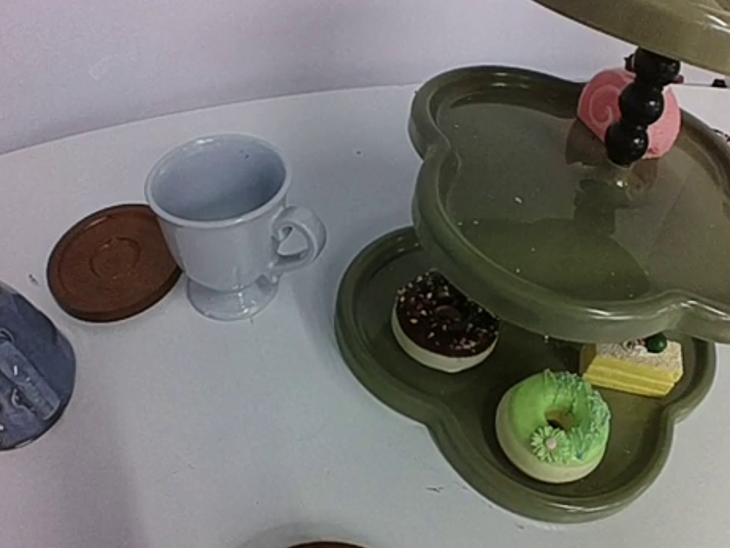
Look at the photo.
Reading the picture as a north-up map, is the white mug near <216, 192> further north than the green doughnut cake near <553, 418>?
yes
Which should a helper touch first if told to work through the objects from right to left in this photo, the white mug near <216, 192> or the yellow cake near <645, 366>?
the yellow cake
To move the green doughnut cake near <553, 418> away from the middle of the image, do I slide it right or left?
right
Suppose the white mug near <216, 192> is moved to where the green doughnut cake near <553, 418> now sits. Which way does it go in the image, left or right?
right
